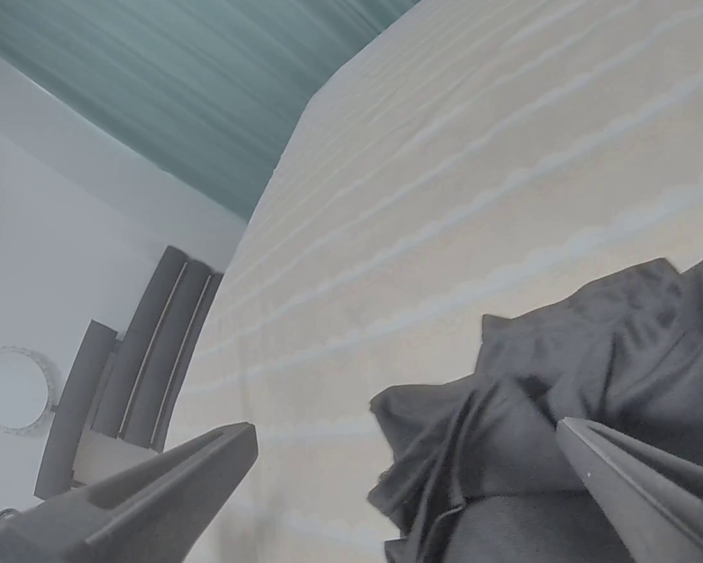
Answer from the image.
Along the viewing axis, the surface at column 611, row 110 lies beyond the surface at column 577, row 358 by 54 mm.
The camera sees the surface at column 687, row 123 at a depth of 126 mm.
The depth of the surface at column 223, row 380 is 489 mm.
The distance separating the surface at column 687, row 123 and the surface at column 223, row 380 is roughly 595 mm.
